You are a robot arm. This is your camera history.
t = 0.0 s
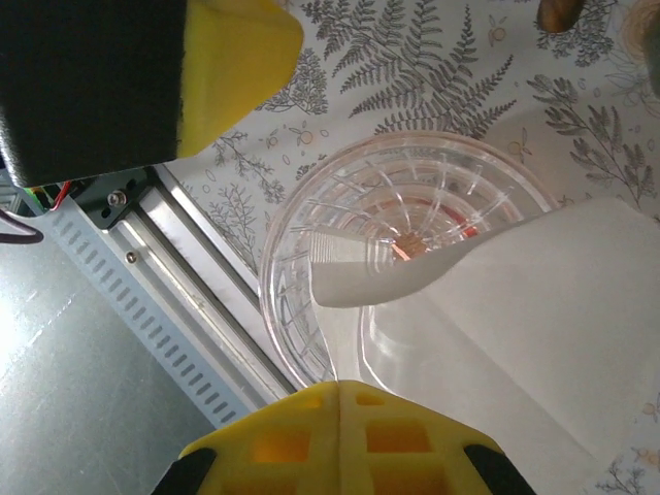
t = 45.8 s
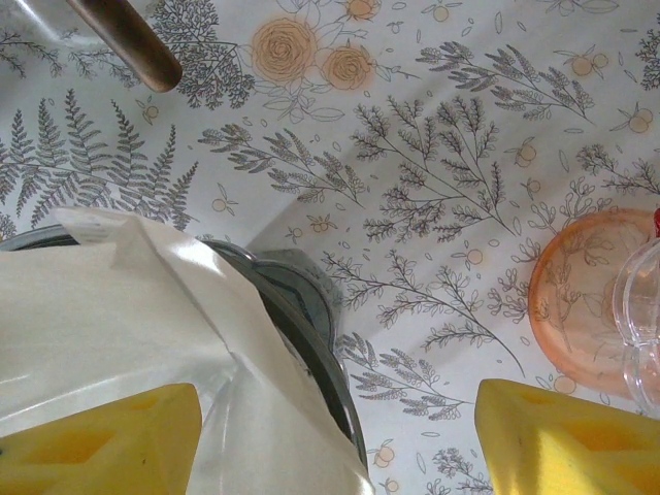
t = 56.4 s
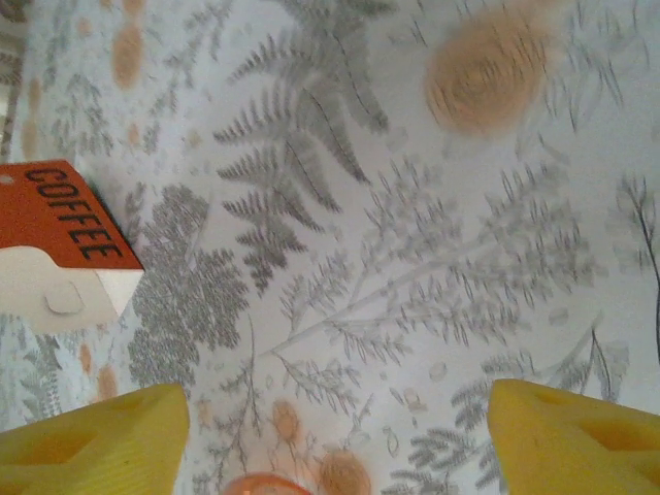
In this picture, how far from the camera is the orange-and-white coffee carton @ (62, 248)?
239 millimetres.
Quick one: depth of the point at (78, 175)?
297 millimetres.
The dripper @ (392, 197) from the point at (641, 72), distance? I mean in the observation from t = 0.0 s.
171 millimetres.
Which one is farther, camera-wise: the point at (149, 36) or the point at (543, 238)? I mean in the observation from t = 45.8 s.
The point at (543, 238).
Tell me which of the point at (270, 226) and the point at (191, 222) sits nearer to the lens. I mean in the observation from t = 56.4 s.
The point at (270, 226).
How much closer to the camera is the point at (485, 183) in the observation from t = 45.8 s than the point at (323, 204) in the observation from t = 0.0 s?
57 millimetres.
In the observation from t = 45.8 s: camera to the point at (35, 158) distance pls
258 millimetres.
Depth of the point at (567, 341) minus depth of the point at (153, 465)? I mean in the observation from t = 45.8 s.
166 millimetres.
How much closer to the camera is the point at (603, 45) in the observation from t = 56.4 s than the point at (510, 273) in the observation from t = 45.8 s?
126 millimetres.
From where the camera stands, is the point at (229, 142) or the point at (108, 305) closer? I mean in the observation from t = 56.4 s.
The point at (229, 142).
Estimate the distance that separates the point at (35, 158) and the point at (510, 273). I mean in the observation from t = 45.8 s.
310 millimetres.
